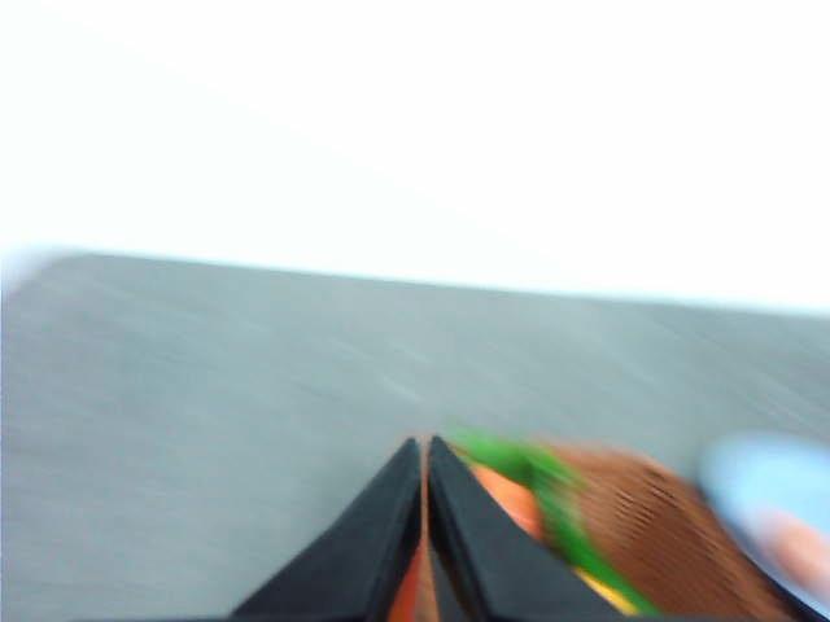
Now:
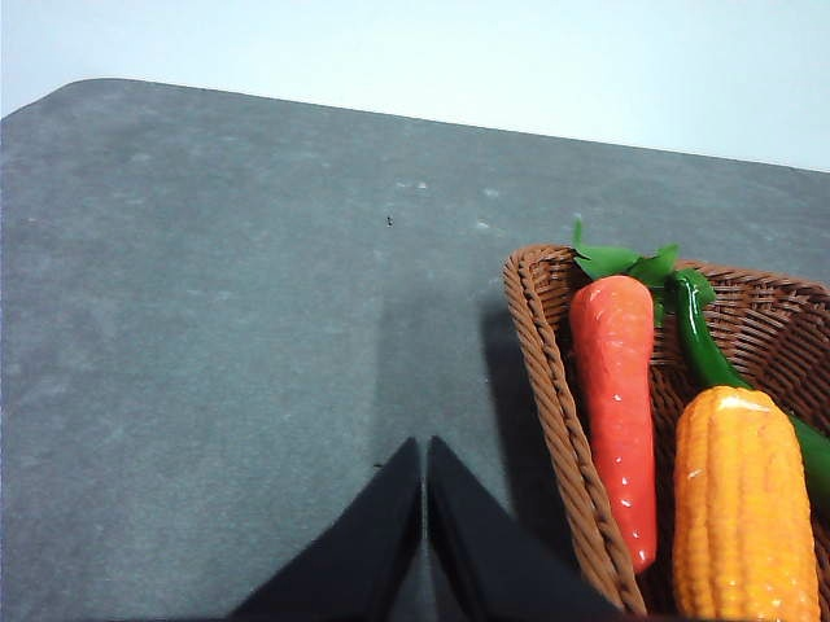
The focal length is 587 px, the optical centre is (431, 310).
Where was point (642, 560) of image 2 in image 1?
out of view
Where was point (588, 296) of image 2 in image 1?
hidden
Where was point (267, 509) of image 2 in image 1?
out of view
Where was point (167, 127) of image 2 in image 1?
[124, 311]
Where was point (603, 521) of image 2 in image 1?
out of view
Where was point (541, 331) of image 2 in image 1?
hidden
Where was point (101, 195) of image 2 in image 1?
[63, 395]
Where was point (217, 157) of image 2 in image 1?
[168, 341]
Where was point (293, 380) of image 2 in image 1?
[226, 582]
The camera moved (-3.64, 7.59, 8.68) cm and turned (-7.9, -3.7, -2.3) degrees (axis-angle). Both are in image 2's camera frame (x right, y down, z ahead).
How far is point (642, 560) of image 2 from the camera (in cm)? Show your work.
Same point in image 1: out of view, so can't triangulate
Depth ~ 22.0 cm
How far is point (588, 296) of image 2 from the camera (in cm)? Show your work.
Same point in image 1: hidden, so can't triangulate
Depth ~ 30.0 cm
